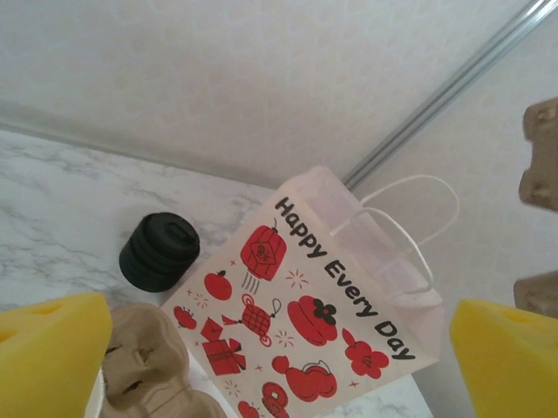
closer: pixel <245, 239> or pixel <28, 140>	Pixel <245, 239>
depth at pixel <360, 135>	32 inches
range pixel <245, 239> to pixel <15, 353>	12 inches
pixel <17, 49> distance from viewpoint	17 inches
